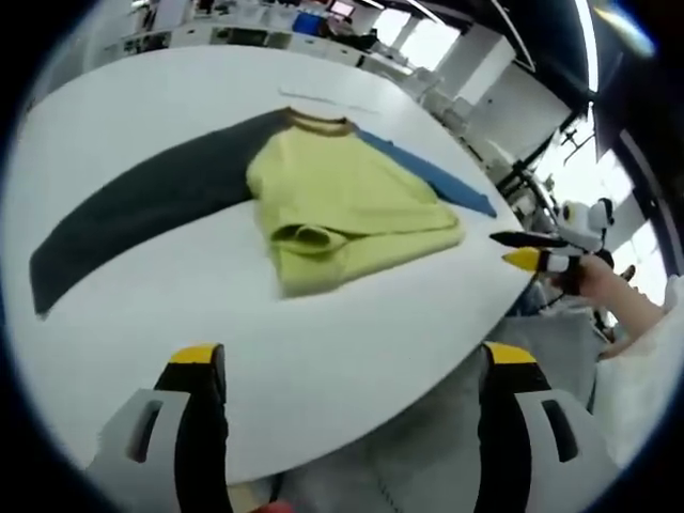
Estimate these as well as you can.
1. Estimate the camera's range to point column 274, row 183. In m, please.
0.234 meters
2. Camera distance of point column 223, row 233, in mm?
186 millimeters
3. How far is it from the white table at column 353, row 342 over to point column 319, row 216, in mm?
132 millimeters
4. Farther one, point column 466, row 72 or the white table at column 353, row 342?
point column 466, row 72
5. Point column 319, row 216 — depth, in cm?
23.7 centimeters
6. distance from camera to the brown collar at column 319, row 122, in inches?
14.1 inches
